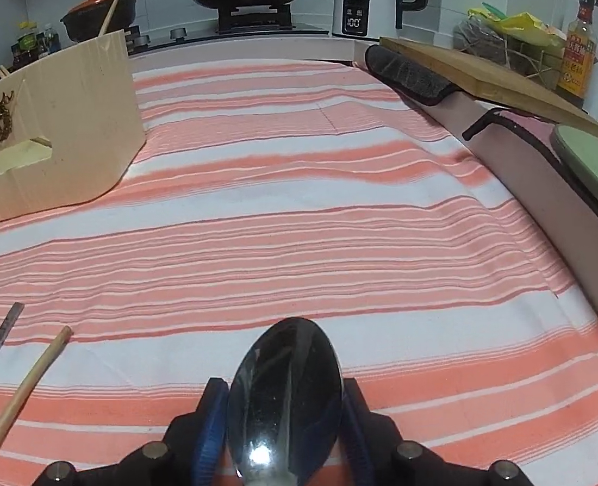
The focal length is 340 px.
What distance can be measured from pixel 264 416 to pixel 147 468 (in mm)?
39

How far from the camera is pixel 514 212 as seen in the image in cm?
20.5

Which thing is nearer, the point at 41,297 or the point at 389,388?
the point at 389,388

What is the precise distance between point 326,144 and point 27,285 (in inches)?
9.91

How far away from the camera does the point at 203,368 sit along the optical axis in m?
0.128

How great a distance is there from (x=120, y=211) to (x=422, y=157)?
0.773 feet

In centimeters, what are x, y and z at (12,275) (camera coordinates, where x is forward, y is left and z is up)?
(16.9, 19.8, -1.3)

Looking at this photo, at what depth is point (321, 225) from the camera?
19.6cm

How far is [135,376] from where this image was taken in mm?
123

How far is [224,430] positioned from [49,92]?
24.0cm

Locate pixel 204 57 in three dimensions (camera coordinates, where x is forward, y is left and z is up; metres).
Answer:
(0.560, 0.173, 0.366)

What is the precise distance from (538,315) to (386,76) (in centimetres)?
39.9

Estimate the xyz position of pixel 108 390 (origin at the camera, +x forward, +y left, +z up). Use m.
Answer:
(0.116, 0.082, -0.061)

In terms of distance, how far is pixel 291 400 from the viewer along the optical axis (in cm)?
9.2

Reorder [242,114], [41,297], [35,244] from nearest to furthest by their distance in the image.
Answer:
[41,297] < [35,244] < [242,114]

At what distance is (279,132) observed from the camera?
300mm

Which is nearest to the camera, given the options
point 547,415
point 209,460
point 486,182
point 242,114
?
point 209,460

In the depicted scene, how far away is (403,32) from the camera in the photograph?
2.221 feet

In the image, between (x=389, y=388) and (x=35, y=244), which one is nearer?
(x=389, y=388)

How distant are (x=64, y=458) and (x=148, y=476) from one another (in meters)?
0.077

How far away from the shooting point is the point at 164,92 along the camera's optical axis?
1.485ft

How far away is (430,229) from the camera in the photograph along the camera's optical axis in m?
0.195

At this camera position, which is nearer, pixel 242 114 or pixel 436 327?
pixel 436 327
